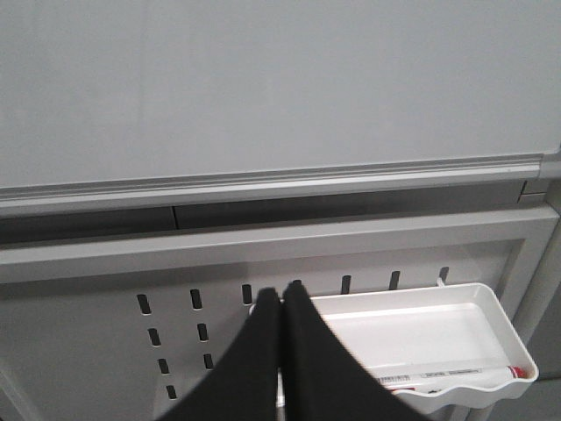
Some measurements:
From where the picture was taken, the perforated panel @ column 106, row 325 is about 35 centimeters away.
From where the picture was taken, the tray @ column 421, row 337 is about 33 centimeters away.
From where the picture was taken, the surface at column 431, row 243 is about 33 centimeters away.
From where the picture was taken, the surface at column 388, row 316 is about 35 centimeters away.
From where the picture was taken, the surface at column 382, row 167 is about 28 centimeters away.
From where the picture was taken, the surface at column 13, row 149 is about 25 centimeters away.
